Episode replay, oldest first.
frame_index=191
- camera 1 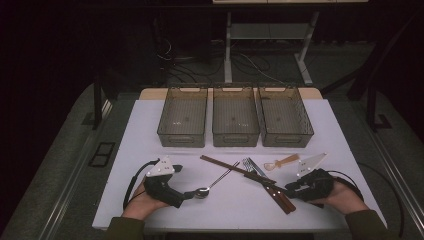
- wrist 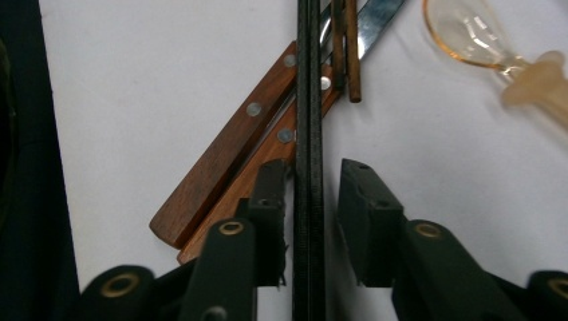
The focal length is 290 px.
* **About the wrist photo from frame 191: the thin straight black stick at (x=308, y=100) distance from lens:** 10.6 centimeters
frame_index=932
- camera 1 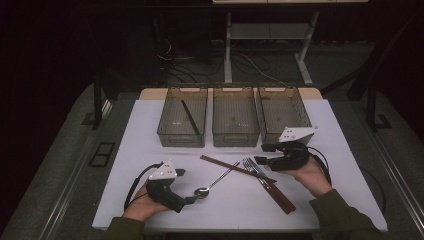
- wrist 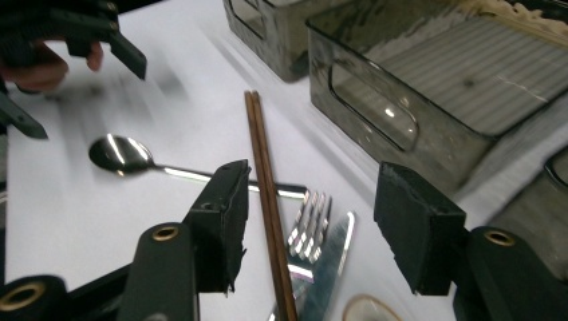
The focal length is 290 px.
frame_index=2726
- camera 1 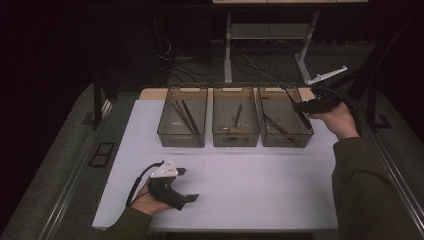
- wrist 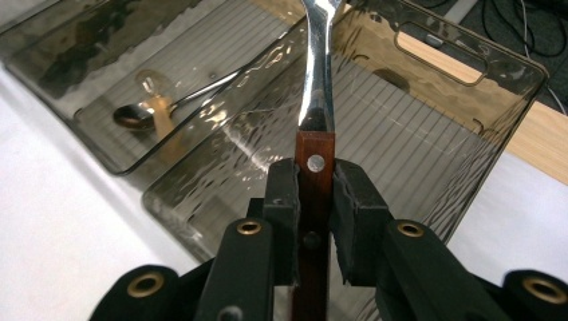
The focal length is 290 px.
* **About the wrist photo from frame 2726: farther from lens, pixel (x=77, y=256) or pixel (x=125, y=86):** pixel (x=125, y=86)
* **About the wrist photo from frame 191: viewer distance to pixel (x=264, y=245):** 7.1 centimeters
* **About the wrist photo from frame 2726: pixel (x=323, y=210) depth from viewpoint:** 9.4 centimeters
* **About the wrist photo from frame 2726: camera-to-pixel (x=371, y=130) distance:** 27.7 centimeters
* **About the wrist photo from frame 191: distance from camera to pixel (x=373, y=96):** 12.4 centimeters
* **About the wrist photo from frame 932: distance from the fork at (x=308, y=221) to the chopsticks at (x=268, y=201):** 3.1 centimeters
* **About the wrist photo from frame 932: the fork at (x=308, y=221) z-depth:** 19.8 centimeters
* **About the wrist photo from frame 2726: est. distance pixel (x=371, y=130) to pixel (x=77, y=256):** 27.8 centimeters
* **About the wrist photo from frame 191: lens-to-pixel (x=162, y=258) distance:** 11.4 centimeters
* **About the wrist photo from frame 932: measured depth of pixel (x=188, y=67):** 33.2 centimeters
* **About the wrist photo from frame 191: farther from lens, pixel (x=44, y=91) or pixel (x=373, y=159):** pixel (x=44, y=91)
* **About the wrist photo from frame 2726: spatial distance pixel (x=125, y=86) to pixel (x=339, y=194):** 30.0 centimeters
